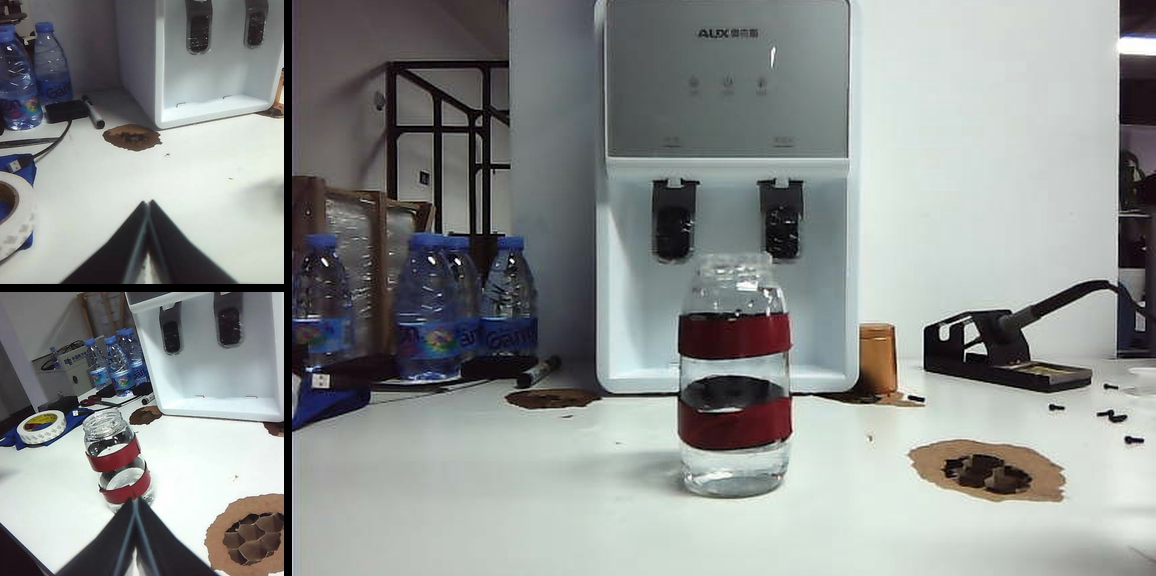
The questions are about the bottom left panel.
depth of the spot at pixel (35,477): 0.503 meters
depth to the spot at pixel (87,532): 0.335 meters
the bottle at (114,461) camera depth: 0.291 meters
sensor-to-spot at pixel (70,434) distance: 0.628 meters
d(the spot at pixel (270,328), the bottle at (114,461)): 0.287 meters
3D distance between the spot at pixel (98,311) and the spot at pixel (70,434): 2.440 meters
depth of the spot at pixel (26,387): 2.749 meters
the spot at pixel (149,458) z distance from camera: 0.442 meters
